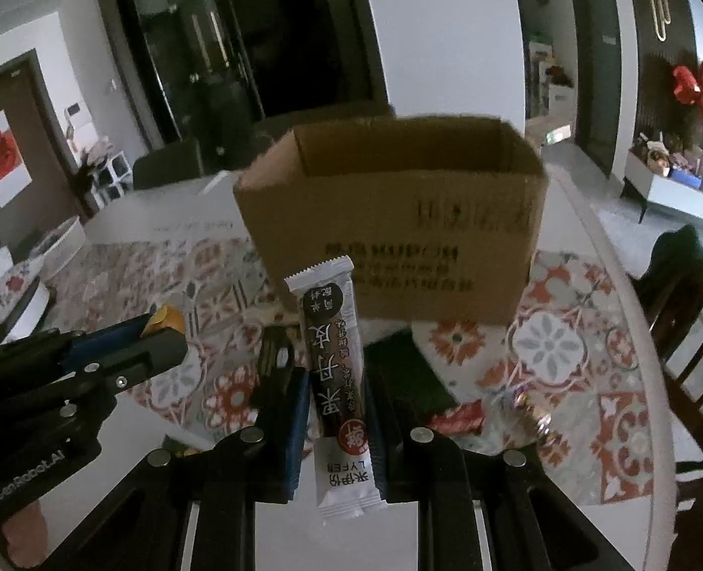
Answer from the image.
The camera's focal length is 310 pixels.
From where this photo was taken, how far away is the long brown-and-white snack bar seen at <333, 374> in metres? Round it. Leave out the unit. 0.11
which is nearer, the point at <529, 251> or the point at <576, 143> point at <529, 251>
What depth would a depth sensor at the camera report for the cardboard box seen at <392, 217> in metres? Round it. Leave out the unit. 0.21
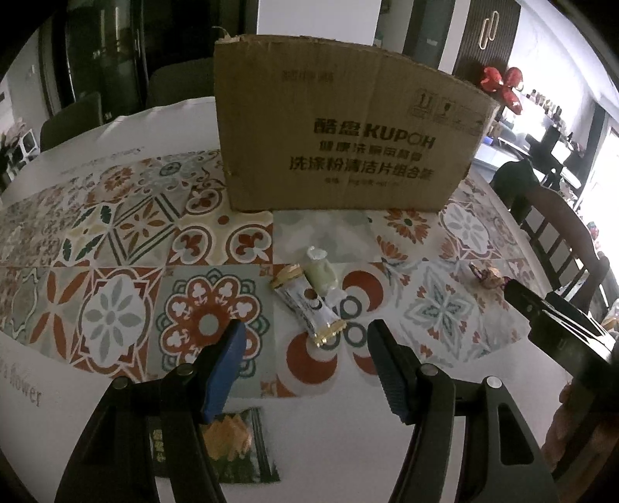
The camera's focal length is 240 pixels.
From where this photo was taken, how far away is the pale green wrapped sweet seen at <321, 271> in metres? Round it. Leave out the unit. 0.17
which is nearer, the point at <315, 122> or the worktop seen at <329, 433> worktop seen at <329, 433>
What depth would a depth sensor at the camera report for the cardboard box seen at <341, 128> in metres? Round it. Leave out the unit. 0.15
